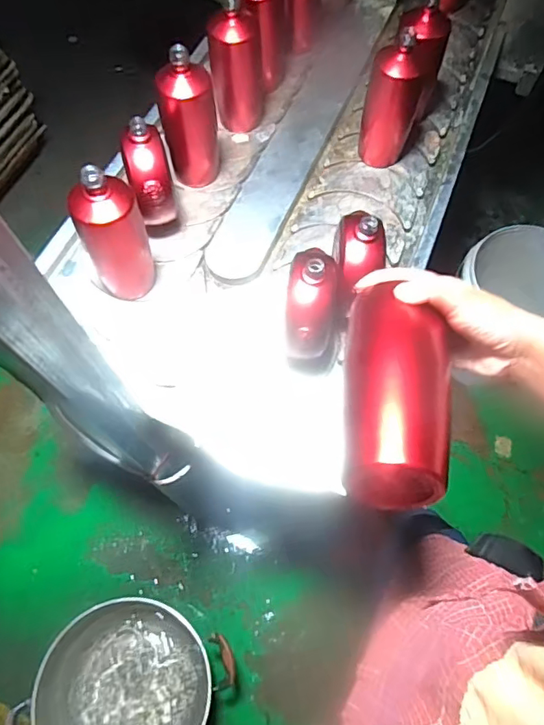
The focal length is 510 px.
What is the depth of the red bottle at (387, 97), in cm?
80.0
